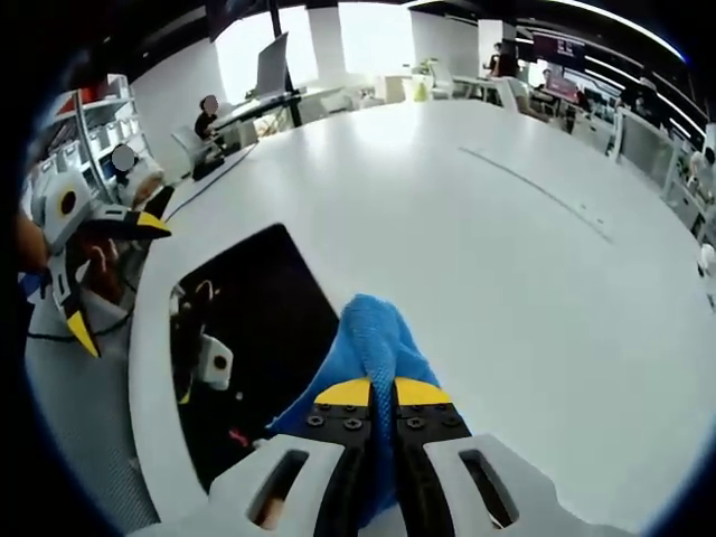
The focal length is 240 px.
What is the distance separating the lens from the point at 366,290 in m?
0.18

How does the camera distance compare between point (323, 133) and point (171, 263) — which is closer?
point (171, 263)

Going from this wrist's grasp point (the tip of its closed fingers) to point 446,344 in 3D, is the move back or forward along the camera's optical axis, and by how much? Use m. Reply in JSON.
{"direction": "forward", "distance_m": 0.019}

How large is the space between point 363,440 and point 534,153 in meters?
0.53

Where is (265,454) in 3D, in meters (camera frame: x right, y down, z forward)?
(-0.031, 0.052, 0.048)

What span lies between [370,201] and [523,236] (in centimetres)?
16.9

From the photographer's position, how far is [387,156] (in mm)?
342

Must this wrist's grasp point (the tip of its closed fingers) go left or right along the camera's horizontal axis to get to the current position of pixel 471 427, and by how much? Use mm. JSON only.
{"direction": "right", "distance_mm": 47}

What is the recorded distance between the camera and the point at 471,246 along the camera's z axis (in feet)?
0.66

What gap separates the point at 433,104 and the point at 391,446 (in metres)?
0.91

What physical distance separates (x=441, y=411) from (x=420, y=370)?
0.132ft

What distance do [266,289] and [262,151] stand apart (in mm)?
453

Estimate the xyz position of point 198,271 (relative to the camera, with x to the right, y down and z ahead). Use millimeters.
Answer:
(-198, -3, 214)

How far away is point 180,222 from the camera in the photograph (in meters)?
0.31

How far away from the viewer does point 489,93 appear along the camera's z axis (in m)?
2.44

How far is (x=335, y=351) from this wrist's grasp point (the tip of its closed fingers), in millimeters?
35

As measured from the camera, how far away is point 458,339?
14.7cm

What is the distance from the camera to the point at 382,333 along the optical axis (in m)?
0.12

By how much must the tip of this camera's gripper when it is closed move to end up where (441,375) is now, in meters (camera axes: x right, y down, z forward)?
(0.031, 0.008, 0.006)

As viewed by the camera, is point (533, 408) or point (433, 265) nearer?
point (533, 408)

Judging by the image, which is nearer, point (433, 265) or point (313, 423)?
point (313, 423)

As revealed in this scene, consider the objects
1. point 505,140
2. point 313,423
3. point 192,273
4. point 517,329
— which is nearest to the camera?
point 313,423

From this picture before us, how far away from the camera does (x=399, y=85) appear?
10.836 ft

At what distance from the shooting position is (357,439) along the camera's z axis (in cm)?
6.0

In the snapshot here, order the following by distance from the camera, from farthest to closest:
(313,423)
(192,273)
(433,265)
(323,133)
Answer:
(323,133), (192,273), (433,265), (313,423)

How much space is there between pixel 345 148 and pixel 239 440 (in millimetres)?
441

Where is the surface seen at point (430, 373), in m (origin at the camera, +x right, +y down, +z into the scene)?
(0.030, 0.053, 0.116)
